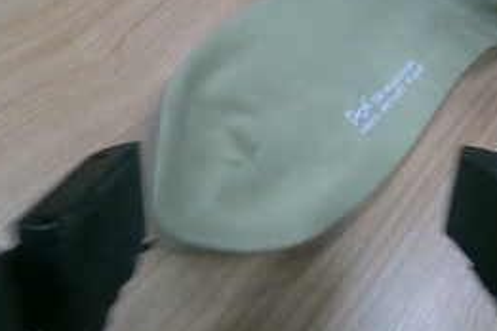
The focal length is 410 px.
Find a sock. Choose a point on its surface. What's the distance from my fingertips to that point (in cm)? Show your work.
Where the fingertips would meet: at (294, 183), depth ~ 11.4 cm
Sock: at (313, 109), depth ~ 14.9 cm
Forward = object depth - fingertip depth = 14.9 - 11.4 = 3.5 cm
Right of the fingertips ~ 1.0 cm
Down from the fingertips ~ -2.4 cm
Straight-line distance = sqrt(forward**2 + right**2 + down**2) = sqrt(3.5**2 + 1.0**2 + (-2.4)**2) = 4.4 cm
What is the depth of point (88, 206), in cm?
7.0
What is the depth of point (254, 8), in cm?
16.7
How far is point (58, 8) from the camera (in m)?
0.16
